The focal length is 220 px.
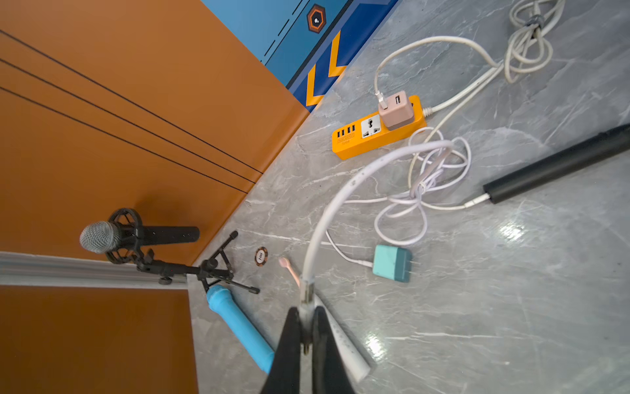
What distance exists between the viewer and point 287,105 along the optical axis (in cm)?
53.7

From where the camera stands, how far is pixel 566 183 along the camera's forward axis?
0.786ft

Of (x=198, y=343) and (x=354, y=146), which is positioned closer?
(x=354, y=146)

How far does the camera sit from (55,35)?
309mm

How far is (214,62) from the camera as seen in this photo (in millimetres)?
417

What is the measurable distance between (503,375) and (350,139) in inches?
13.50

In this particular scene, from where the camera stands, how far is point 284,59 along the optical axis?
0.47 metres

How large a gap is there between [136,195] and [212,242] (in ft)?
0.73

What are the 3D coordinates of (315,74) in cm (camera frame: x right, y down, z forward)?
(1.6, -26.3, 52.2)

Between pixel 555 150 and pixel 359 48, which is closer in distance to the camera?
pixel 555 150

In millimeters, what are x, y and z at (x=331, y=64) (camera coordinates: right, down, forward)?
(55, -288, 526)

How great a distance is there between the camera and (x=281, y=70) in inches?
18.97

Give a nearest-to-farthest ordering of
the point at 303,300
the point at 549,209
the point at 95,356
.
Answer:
the point at 303,300 < the point at 549,209 < the point at 95,356

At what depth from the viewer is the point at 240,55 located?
429 mm

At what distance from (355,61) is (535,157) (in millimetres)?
381

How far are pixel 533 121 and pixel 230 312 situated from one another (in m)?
0.57

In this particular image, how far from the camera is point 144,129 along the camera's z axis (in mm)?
427

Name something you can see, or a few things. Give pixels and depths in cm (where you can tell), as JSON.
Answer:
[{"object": "mesh-headed mic", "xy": [100, 236]}, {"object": "white cable", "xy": [353, 179]}, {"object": "orange plastic strip", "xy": [344, 150], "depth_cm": 40.9}, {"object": "rounded pink adapter", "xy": [397, 110], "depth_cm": 31.4}, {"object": "black tripod", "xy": [211, 270], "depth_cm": 47.0}, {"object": "matte black rod", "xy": [558, 159], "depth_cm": 23.5}]
